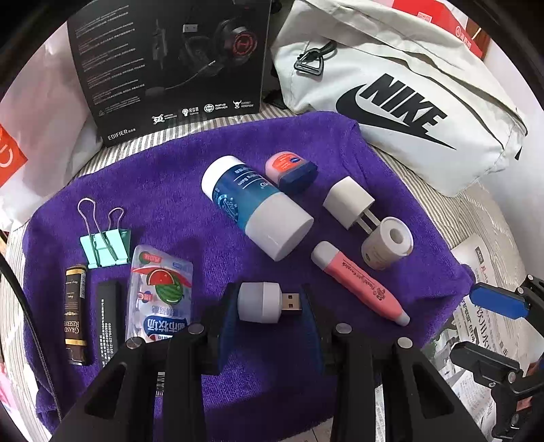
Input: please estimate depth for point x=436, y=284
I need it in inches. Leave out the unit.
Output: 4.7
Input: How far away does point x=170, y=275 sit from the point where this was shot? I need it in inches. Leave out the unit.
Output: 4.0
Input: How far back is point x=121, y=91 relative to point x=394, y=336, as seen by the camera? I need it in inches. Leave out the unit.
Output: 1.0
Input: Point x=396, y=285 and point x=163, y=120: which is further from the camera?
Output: point x=163, y=120
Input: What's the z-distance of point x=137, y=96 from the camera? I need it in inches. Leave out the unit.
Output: 6.2
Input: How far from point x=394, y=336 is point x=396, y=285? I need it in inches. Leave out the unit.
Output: 1.6
